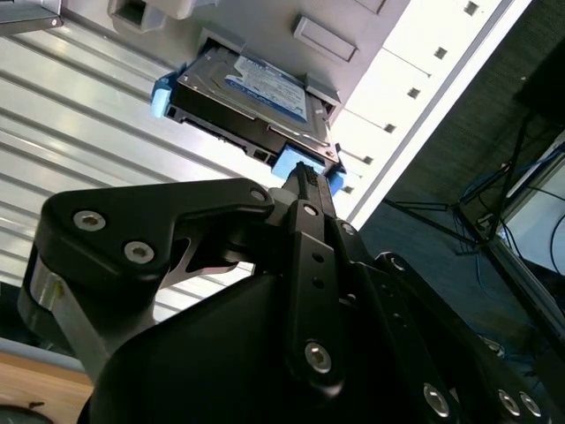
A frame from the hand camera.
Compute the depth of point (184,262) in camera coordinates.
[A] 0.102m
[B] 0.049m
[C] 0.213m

[A]

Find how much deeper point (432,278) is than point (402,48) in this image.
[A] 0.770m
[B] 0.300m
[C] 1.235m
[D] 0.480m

[C]

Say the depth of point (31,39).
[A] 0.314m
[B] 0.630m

[A]

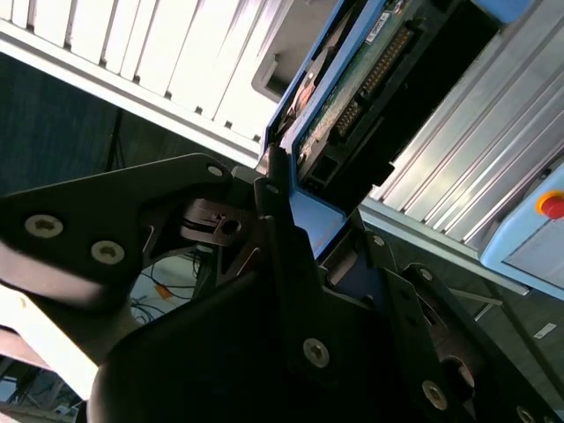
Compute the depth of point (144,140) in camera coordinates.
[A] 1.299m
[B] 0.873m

[A]

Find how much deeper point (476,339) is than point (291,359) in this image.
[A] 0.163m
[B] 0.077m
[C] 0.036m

[C]

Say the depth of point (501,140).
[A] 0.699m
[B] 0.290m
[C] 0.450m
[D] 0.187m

[C]

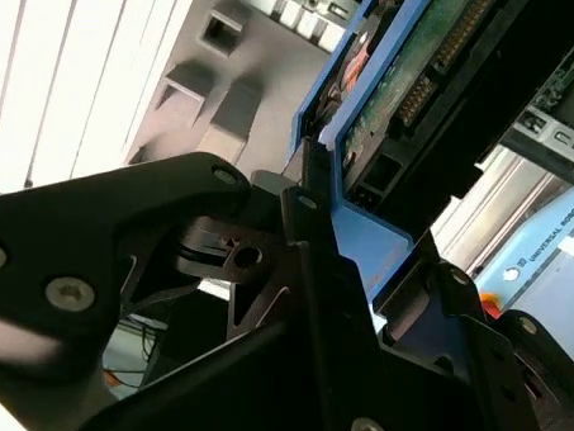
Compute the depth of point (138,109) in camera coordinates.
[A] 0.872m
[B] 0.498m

[B]

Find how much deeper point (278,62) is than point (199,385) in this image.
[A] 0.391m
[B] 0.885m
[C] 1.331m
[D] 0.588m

[A]

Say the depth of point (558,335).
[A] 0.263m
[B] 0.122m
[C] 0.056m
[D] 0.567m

[D]

